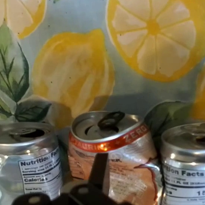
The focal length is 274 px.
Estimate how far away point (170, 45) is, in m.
0.202
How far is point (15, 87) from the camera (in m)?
0.240
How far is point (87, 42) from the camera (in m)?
0.215
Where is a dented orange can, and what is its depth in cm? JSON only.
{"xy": [131, 174], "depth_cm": 19.6}
